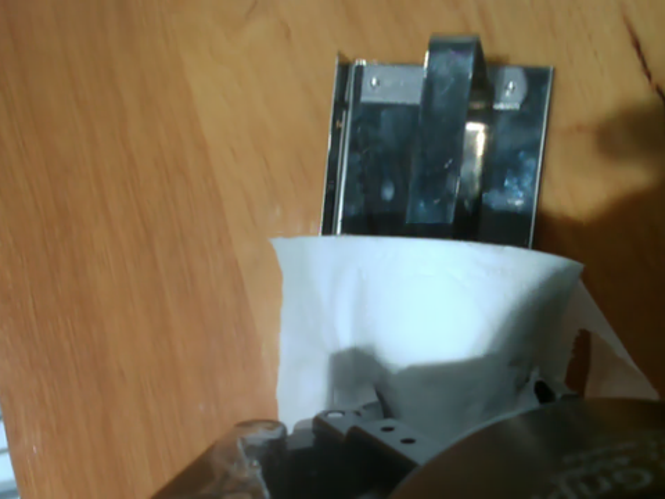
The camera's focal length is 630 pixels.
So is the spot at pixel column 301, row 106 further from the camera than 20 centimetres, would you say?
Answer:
yes
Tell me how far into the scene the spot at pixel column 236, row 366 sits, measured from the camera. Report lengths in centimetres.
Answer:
33.6 centimetres
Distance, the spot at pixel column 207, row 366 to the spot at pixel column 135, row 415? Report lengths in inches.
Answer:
2.0 inches
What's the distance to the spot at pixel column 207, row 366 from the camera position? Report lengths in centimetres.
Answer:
33.9 centimetres
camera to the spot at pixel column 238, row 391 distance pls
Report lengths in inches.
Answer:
13.2 inches
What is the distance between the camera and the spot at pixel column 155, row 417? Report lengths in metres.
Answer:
0.346 metres
